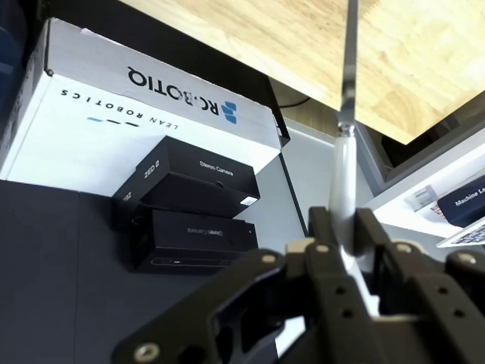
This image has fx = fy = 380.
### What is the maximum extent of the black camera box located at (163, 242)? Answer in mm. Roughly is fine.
250

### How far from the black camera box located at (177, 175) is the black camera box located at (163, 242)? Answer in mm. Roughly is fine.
122

